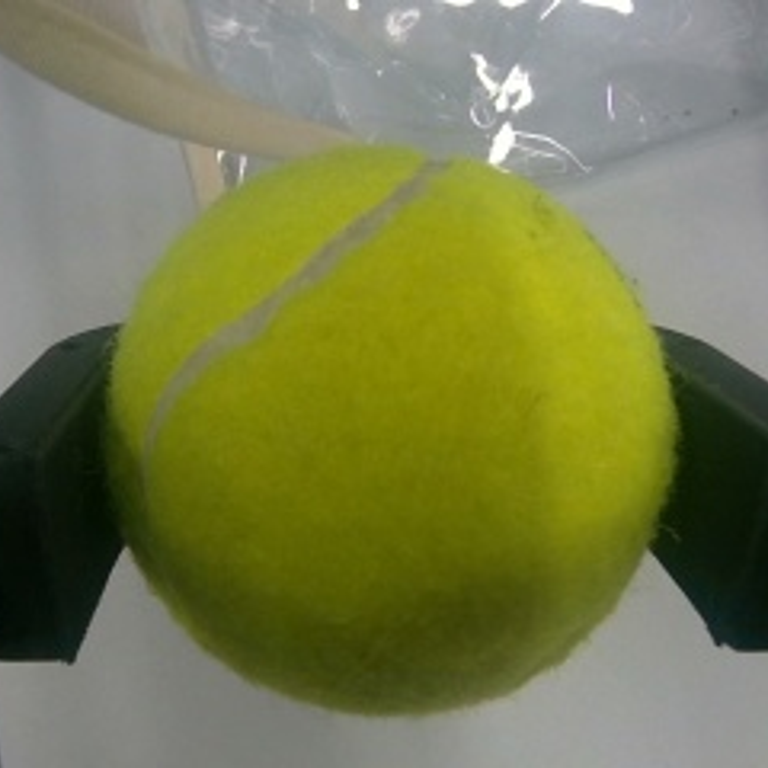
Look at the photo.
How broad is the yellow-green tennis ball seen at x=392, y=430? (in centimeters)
6.5 cm
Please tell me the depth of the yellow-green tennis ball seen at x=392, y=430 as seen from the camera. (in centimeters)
6.9 cm
